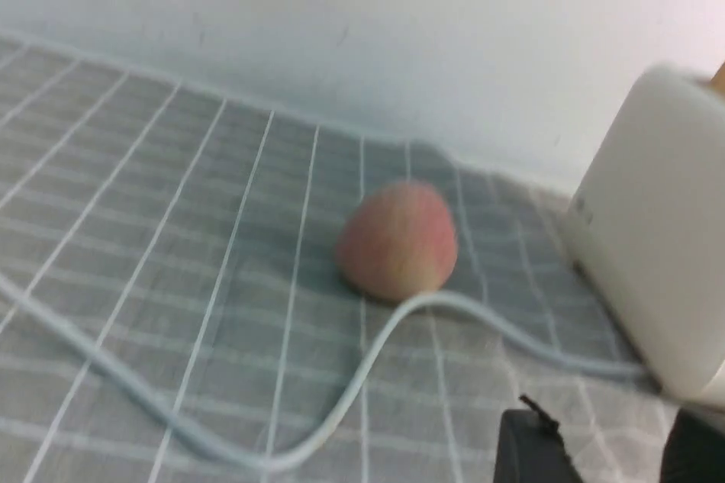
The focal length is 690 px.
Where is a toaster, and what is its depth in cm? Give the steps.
Location: (687, 228)
Opposite edges: (694, 82), (694, 400)
Span in pixels = 400 - 82 = 318 px
True span ≈ 21.7 cm
Depth = focal length · true span / span in pixels = 690 · 21.7 / 318 = 47.1 cm
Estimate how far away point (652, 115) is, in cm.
50.4
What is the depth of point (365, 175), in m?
0.645
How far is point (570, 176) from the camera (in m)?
0.790
